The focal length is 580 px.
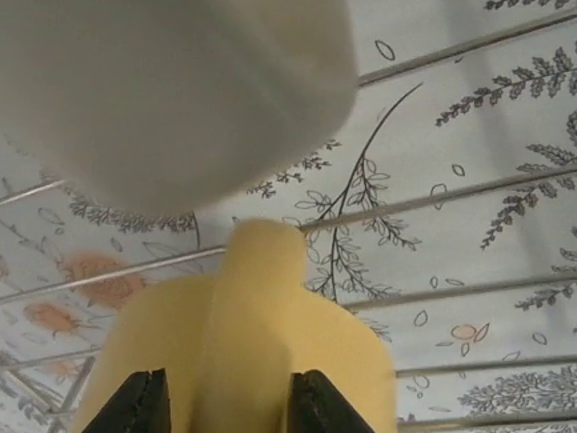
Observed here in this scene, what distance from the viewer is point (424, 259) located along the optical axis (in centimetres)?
16.7

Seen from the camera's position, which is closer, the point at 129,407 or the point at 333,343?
the point at 129,407

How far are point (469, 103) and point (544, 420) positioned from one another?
14.2cm

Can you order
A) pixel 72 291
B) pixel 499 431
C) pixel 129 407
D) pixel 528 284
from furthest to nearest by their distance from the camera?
pixel 499 431 → pixel 72 291 → pixel 528 284 → pixel 129 407

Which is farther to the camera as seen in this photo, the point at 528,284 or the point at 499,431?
the point at 499,431

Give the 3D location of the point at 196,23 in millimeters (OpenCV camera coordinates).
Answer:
(-17, -36, 104)

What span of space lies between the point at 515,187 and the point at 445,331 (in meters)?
0.062

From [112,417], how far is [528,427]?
193mm

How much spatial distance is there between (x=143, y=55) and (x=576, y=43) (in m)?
0.084

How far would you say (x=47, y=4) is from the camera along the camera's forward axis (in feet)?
0.326

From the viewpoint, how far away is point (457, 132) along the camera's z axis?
0.444ft

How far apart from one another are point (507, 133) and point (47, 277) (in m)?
0.150

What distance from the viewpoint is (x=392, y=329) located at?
7.54 inches

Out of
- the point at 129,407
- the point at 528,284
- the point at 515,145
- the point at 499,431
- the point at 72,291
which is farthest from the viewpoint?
the point at 499,431

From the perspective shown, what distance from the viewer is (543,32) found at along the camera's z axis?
11.7 cm

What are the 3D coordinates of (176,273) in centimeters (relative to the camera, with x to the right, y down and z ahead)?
(-3.6, 1.8, 18.3)

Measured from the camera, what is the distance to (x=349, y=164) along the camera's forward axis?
0.145 metres

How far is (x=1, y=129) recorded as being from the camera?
14.4 cm

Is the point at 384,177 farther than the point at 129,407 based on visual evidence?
Yes

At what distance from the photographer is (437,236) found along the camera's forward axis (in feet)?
0.524

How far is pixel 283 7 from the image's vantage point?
10.8cm

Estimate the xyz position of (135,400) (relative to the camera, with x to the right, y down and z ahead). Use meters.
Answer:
(-0.021, 0.025, 0.078)

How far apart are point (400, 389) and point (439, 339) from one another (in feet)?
0.111
